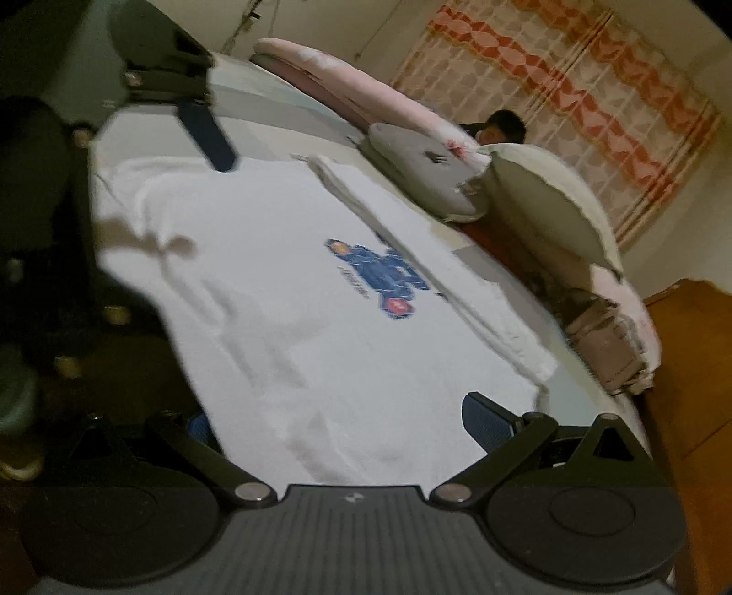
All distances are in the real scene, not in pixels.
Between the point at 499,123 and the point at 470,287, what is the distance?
1241 mm

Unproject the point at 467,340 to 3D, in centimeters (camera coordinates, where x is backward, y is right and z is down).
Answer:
(-33.8, 11.8, 2.8)

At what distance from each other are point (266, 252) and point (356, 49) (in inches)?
108.47

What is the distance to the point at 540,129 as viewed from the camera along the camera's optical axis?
1953 mm

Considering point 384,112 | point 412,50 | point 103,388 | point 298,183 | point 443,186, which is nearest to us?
point 103,388

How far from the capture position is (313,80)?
1032 mm

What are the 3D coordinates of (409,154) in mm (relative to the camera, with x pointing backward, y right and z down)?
(-665, 120, -338)

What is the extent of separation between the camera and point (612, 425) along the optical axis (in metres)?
0.067

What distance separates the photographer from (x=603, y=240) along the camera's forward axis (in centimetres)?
60.3

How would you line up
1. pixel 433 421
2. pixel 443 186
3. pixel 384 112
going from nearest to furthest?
pixel 433 421
pixel 443 186
pixel 384 112

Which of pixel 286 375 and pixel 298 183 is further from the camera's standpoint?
pixel 298 183

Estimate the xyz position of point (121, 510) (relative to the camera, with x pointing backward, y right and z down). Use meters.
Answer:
(-0.042, -0.041, 0.035)

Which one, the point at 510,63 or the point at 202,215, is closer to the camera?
the point at 202,215

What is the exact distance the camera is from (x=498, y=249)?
80.4cm

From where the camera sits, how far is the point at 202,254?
208 mm

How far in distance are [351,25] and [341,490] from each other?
2.798 meters

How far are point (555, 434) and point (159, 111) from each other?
50.0cm

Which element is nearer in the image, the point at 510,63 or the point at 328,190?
the point at 328,190

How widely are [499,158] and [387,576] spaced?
0.780m

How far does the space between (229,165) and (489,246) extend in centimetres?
73.3

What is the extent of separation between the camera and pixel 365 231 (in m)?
0.394

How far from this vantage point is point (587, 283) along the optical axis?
0.743 m

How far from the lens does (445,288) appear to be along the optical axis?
1.281ft
